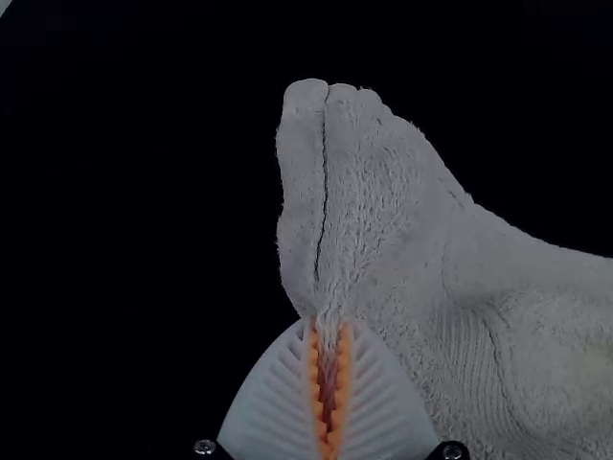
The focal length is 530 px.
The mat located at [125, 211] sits 226 mm from the camera.
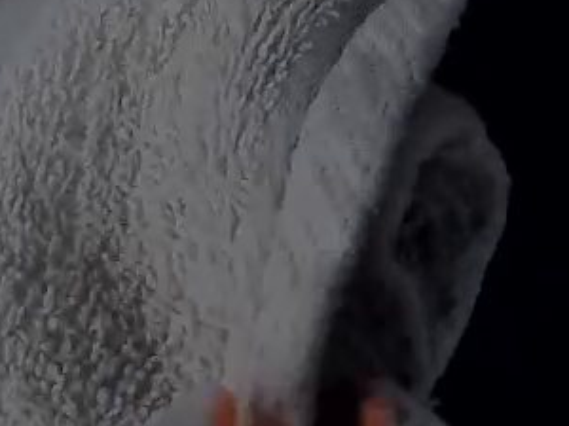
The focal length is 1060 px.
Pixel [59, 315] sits 135 mm from the camera.
